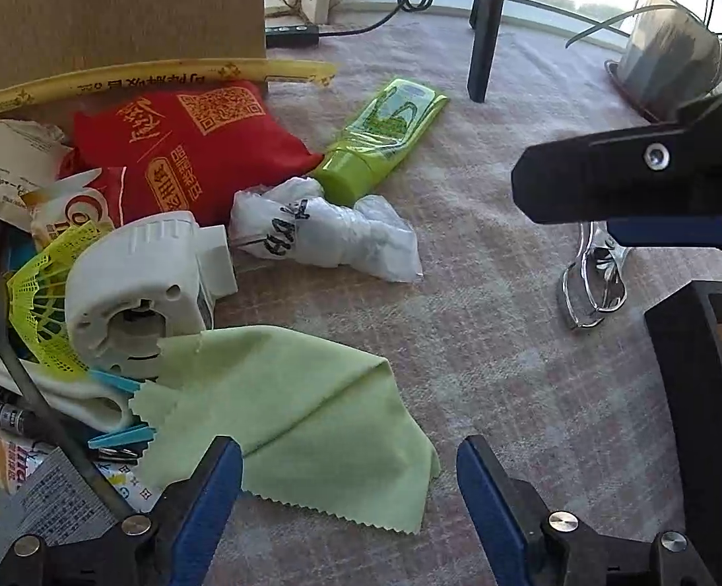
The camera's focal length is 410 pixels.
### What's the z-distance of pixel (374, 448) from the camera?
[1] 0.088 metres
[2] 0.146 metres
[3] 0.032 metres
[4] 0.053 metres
2

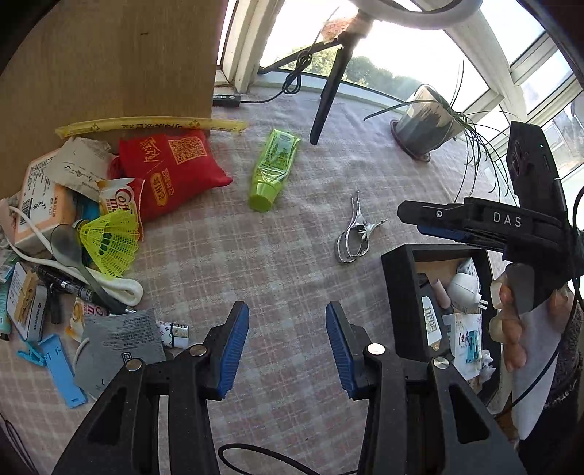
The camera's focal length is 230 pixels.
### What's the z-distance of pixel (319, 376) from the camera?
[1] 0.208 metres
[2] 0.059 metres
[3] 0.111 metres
1

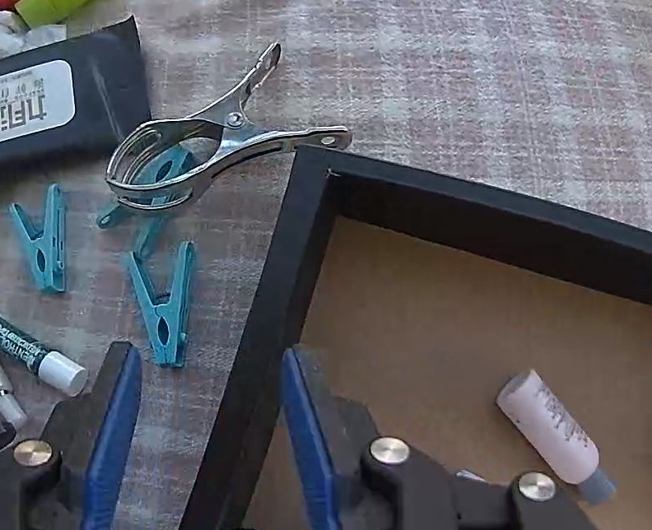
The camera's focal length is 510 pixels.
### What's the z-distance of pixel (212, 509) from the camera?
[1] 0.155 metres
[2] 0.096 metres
1

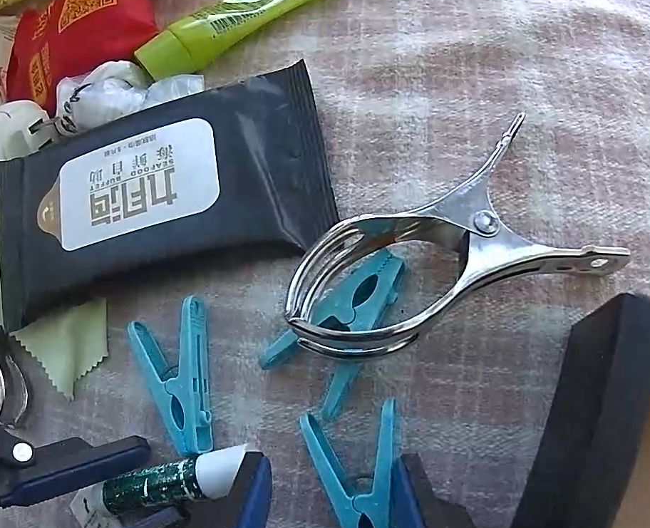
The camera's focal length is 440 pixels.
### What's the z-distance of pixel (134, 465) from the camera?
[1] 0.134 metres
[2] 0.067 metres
1

